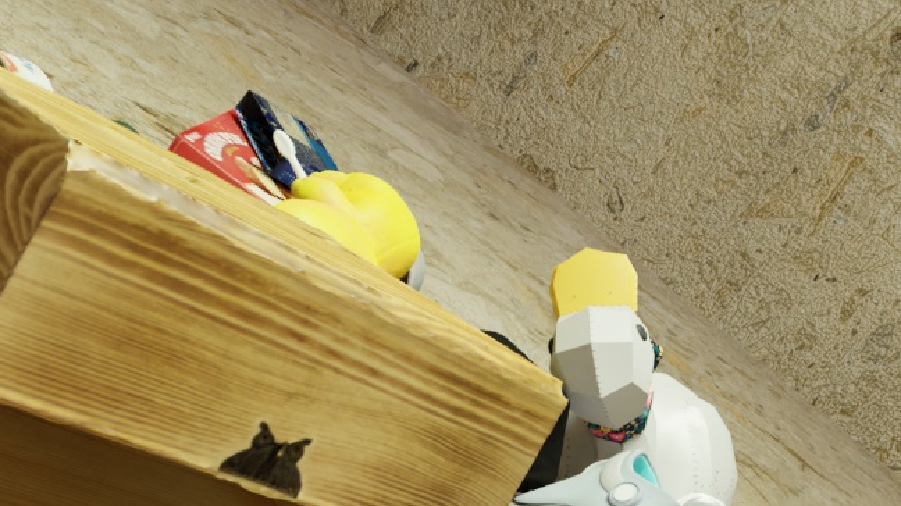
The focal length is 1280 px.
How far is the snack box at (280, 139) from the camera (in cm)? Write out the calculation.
Opposite edges: (249, 91), (305, 176)
Physical size ≈ 9.1 cm
Size in pixels = √((305 − 249)² + (176 − 91)²) = 102 px
Depth = focal length × physical size / size in pixels = 1280 × 9.1 / 102 = 114.2 cm
